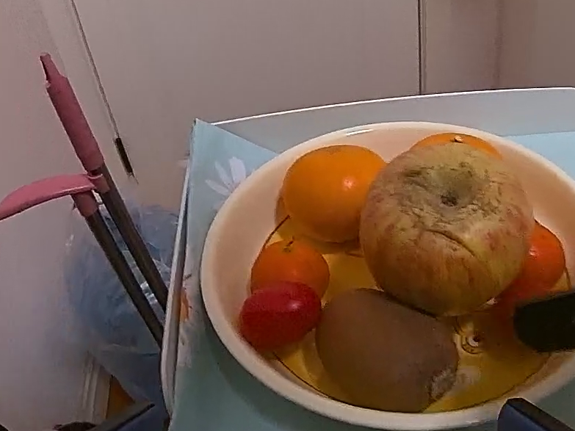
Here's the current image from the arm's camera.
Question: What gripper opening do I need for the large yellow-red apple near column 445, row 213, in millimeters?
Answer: around 66 mm

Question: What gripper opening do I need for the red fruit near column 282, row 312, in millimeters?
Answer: around 35 mm

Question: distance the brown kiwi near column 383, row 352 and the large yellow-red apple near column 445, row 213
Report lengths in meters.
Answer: around 0.057 m

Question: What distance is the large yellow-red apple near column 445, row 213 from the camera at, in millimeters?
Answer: around 199 mm

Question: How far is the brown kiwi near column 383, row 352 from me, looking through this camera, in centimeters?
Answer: around 20.7 cm

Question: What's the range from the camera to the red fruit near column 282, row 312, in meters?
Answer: around 0.223 m

